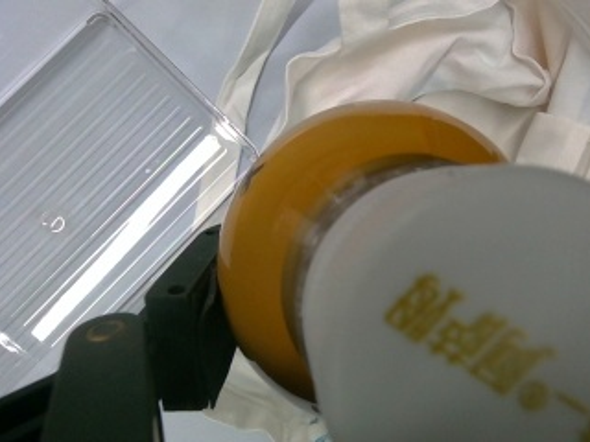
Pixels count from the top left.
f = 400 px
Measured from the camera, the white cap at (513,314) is 49 mm away.
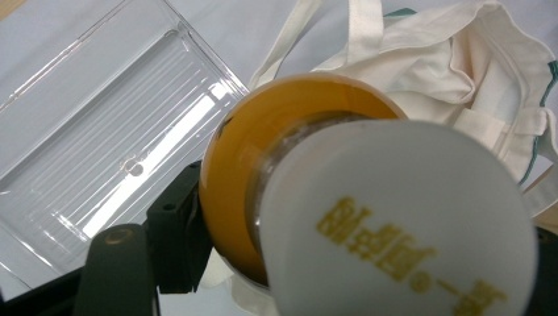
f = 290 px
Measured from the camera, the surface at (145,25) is 280 mm away.
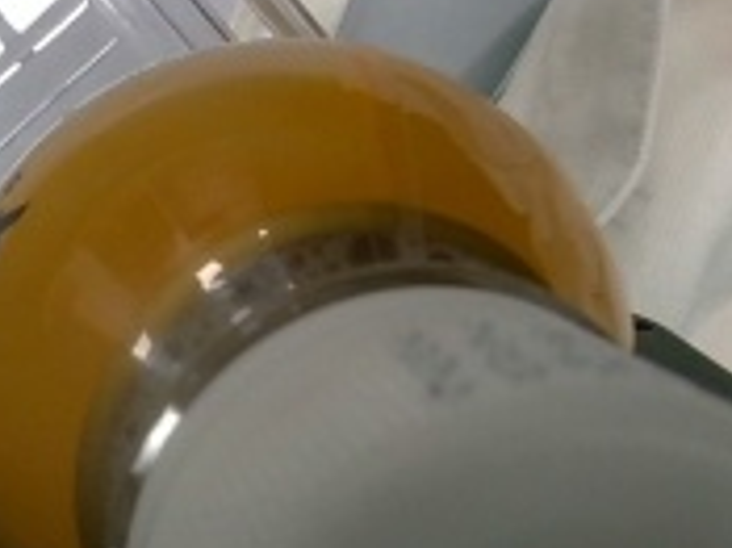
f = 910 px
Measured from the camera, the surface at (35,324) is 80 mm away.
